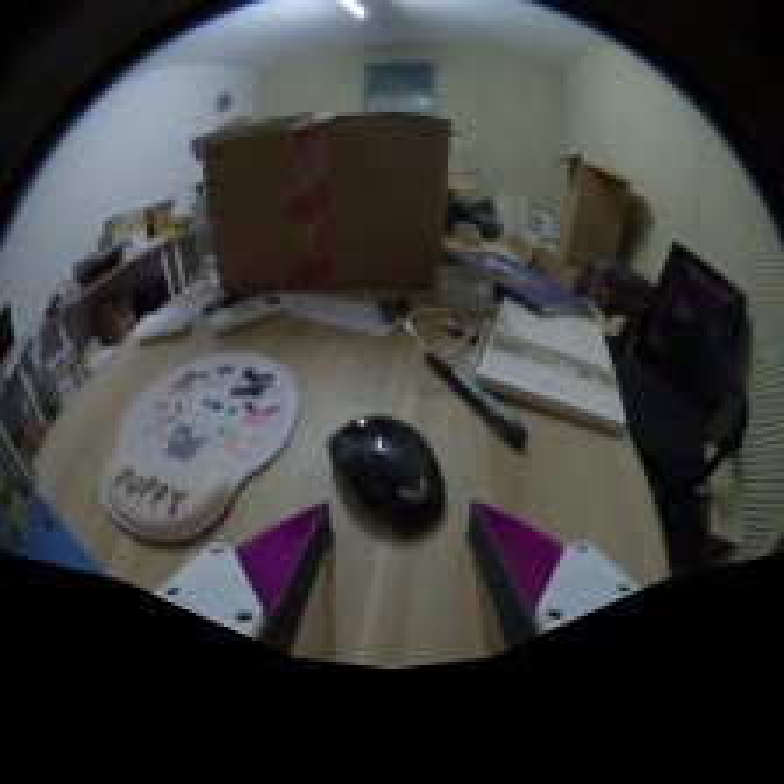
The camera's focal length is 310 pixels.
camera frame: the location of the dark mouse at (x=386, y=460) relative to the large cardboard box at (x=341, y=201), as left/right, up/down, forward/back distances? Report lengths in centimeters.
=> right: 7.6 cm / down: 34.3 cm / back: 20.3 cm
Estimate the width of the dark mouse at (x=386, y=460): is it above 3 cm? Yes or no?
=> yes
